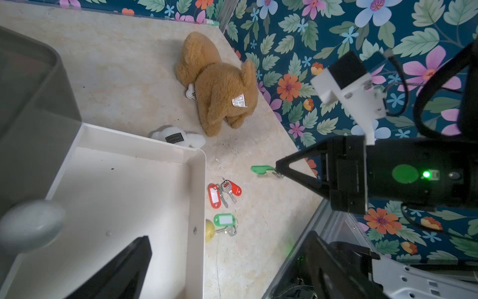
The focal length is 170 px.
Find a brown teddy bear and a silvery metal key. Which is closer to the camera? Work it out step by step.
Brown teddy bear: at (219, 81), depth ≈ 34.6 cm
Silvery metal key: at (226, 186), depth ≈ 38.2 cm
Depths: 34.6 < 38.2
Closer: brown teddy bear
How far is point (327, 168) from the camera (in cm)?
16.1
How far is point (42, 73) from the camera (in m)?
0.108
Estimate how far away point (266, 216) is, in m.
0.408
